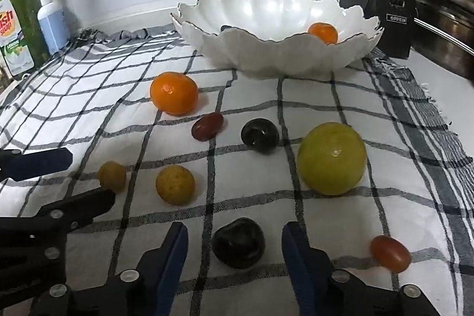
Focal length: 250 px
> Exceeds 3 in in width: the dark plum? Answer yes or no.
no
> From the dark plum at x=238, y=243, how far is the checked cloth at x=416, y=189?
Estimated: 5.8 in.
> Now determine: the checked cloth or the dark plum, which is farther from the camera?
Looks like the checked cloth.
